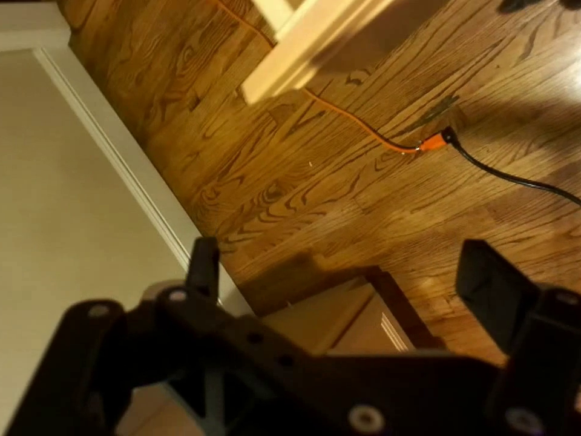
<question>So how much further back is the spot at pixel 193,49 than the spot at pixel 454,117, then?</question>
<answer>0.30 m</answer>
<question>How distant is the wall near 0,200 from the spot at pixel 111,220?</question>
<answer>0.32 m</answer>
<question>i need the depth for the wall near 0,200</question>
<answer>1.22 m</answer>
<question>Has the spot at pixel 206,162 got more than 3.6 m of space between it and the camera? (Y/N)</question>
<answer>N</answer>
<question>Can you tell if the spot at pixel 547,107 is closer to the camera than the spot at pixel 111,220? (Y/N)</question>
<answer>Y</answer>
<question>how far is it the spot at pixel 193,49 to the spot at pixel 206,162</question>
<answer>0.36 m</answer>
